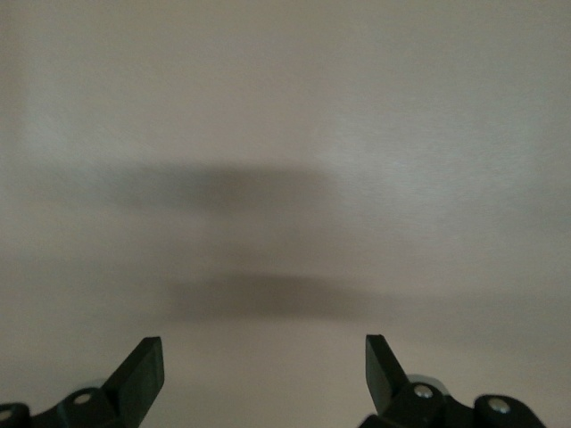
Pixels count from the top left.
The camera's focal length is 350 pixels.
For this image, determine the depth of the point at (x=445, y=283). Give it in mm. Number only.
236
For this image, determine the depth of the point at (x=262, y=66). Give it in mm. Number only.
232
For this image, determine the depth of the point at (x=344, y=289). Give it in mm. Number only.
243
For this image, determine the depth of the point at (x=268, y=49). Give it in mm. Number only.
230
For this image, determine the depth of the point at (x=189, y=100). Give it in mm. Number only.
239
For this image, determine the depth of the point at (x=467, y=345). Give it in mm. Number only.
239
